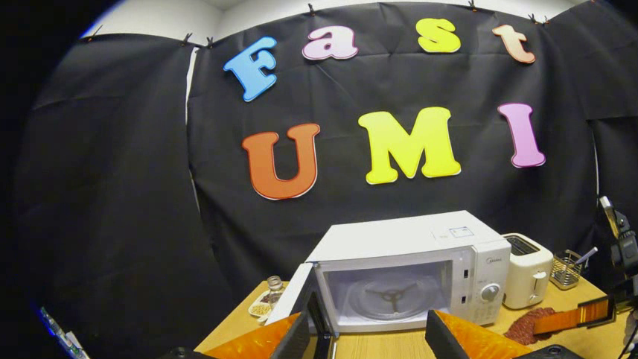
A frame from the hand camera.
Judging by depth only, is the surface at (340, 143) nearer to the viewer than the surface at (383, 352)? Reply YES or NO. NO
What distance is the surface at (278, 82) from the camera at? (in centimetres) 87.3 cm
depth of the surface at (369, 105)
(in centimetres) 80.6 cm
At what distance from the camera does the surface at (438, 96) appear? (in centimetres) 74.6 cm
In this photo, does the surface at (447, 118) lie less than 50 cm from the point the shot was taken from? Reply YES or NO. NO
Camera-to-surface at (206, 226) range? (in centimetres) 88.1 cm
